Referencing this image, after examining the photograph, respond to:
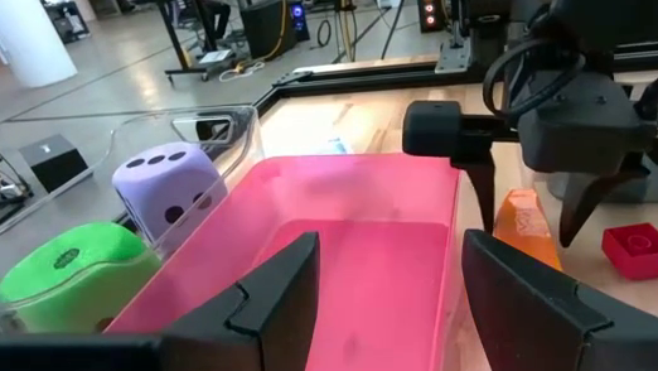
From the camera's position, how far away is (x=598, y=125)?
182 mm

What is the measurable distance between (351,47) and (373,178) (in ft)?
3.725

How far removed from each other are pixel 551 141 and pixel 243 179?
0.247 meters

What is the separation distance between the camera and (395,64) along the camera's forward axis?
0.708m

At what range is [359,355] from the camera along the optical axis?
0.871 ft

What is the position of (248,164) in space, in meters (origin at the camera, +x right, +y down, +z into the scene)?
(-0.072, -0.019, 0.376)

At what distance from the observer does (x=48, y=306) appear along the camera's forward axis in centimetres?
22.9

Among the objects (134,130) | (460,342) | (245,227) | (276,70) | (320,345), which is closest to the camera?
(460,342)

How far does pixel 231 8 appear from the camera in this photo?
198.93 inches

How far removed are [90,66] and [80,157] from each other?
3.348 meters

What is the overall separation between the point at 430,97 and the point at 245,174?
0.340m

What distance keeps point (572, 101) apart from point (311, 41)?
4.900m

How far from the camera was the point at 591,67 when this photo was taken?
21.8 cm

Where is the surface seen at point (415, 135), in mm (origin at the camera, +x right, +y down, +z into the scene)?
(56, -32, 262)

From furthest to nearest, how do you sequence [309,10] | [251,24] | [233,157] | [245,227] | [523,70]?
[309,10]
[251,24]
[233,157]
[245,227]
[523,70]

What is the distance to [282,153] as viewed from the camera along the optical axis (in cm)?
55.1

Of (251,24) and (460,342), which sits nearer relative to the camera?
(460,342)

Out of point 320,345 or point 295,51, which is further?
point 295,51

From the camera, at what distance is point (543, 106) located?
7.81 inches

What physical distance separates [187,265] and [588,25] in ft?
0.899

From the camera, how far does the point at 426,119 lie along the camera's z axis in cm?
26.0

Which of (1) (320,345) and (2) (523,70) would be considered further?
(1) (320,345)

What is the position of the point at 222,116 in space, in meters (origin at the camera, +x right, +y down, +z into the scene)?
(-0.107, -0.070, 0.419)
